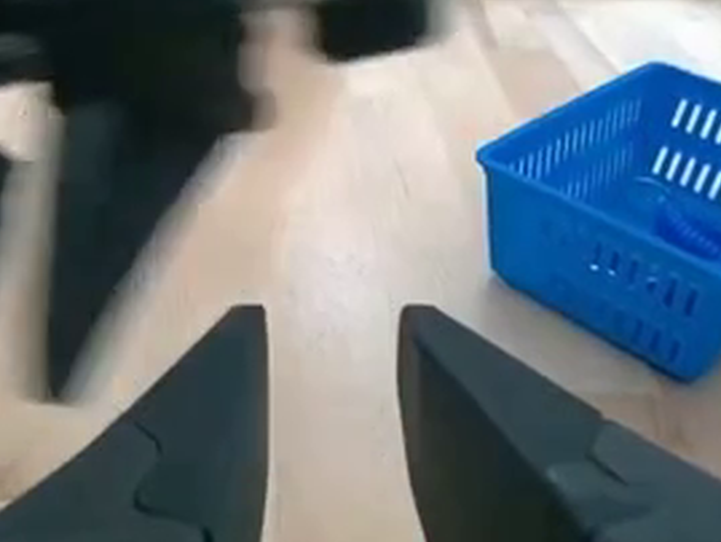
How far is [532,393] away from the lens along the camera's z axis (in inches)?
3.31

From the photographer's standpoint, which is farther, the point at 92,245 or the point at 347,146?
the point at 347,146

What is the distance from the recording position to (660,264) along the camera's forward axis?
314mm

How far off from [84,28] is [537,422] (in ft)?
0.399

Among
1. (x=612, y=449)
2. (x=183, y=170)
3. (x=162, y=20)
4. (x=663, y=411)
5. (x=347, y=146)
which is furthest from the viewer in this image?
(x=347, y=146)

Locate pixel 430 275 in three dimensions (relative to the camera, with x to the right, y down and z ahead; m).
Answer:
(0.029, 0.001, 0.386)

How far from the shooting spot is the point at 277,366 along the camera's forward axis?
0.326 m

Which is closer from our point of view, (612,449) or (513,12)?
(612,449)

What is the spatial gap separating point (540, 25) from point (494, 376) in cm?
61.2

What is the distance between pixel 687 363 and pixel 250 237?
18.3cm

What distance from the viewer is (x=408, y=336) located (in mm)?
101

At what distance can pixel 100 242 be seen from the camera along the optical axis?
16.8 cm

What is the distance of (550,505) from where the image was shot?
6.9 centimetres

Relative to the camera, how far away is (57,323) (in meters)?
0.165

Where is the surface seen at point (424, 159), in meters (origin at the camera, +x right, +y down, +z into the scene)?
(0.033, -0.060, 0.470)

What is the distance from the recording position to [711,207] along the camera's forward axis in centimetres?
43.5

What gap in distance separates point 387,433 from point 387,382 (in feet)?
0.082

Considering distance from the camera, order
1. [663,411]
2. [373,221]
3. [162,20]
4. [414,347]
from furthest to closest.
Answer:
[373,221]
[663,411]
[162,20]
[414,347]

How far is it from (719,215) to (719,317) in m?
0.137

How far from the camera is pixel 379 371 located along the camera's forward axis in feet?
1.084

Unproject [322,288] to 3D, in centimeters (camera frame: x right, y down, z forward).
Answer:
(-1.7, 0.7, 36.8)

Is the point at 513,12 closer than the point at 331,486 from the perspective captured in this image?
No

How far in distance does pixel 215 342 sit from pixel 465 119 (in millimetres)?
441
